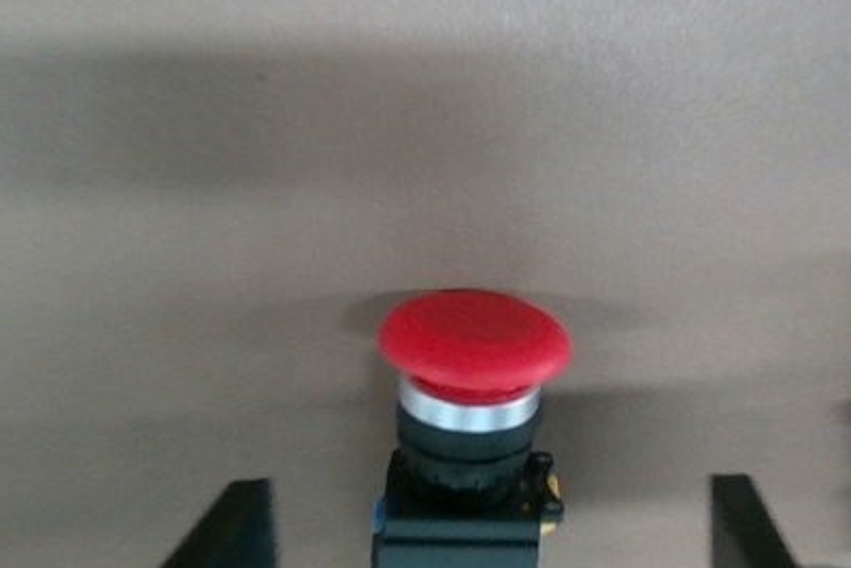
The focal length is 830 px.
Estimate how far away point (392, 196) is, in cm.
17.3
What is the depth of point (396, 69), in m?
0.168
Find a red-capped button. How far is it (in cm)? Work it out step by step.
Location: (471, 345)
Edge pixels: (379, 346), (569, 346)
Size in pixels = 569 - 379 = 190 px
True size ~ 3.7 cm
Depth = focal length * true size / size in pixels = 830 * 3.7 / 190 = 16.2 cm
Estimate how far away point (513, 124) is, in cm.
17.3
